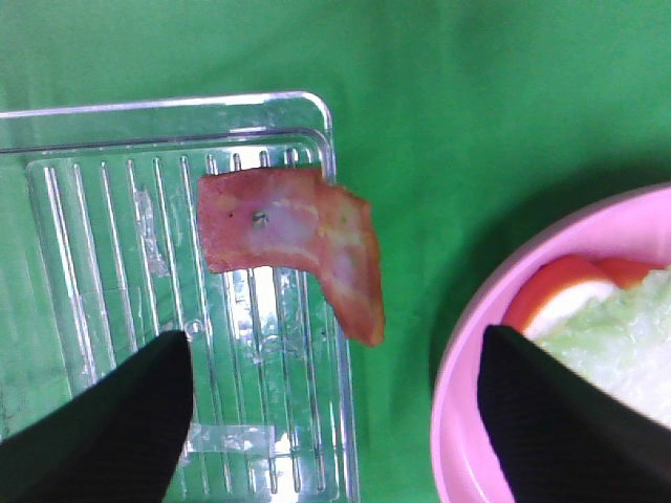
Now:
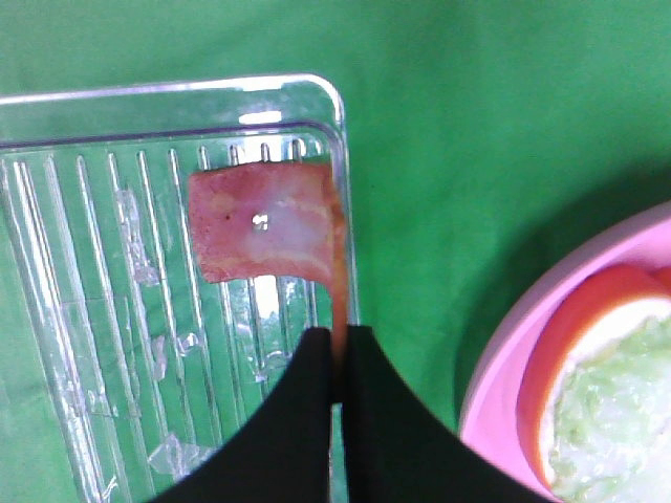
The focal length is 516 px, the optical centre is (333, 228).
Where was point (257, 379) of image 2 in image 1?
[255, 362]
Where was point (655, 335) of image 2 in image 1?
[597, 313]
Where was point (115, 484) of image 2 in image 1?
hidden
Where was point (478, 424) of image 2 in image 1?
[449, 395]
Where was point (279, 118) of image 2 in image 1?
[277, 128]
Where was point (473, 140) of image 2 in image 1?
[441, 149]
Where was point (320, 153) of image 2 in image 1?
[310, 160]
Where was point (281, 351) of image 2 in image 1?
[276, 336]
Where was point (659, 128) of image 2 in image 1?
[597, 138]
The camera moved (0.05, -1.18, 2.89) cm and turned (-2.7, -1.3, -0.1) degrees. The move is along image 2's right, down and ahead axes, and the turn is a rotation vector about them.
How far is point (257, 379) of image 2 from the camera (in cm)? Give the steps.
Same point in image 1: (255, 362)
Lens distortion: small
With the camera's turn undone = (255, 362) rotated by (2.7, 1.3, 0.1) degrees = (268, 336)
Disparity in y = 336 - 379 = -43 px
Pixels from centre = 336 - 228 = 108 px
Depth = (focal length * move down - pixels from centre * move ahead) / disparity = (516 * (-1.18) - 108 * 2.89) / (-43) = (-608.88 - 312.12) / (-43) = -921 / (-43) = 21.4 cm
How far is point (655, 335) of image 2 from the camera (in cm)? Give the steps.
Same point in image 1: (597, 313)
Lens distortion: small
With the camera's turn undone = (597, 313) rotated by (2.7, 1.3, 0.1) degrees = (610, 290)
Disparity in x = 610 - 655 = -45 px
Pixels from centre = 610 - 333 = 277 px
Depth = (focal length * move right - pixels from centre * move ahead) / disparity = (516 * 0.05 - 277 * 2.89) / (-45) = (25.8 - 800.53) / (-45) = -774.73 / (-45) = 17.2 cm
